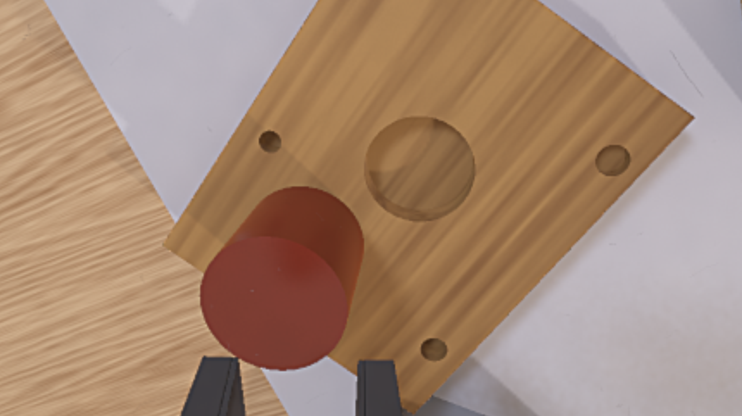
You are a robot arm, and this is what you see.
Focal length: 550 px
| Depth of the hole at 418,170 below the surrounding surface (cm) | 1.1 centimeters |
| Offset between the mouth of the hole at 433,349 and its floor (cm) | 1.0 centimeters |
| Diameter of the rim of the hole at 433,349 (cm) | 1.0 centimeters |
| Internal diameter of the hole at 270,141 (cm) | 0.8 centimeters |
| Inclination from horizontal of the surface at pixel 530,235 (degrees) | 0° |
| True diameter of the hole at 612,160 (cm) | 1.1 centimeters |
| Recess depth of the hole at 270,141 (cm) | 0.8 centimeters |
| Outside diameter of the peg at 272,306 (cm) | 4.4 centimeters |
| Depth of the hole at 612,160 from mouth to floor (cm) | 0.5 centimeters |
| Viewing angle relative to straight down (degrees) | 23° |
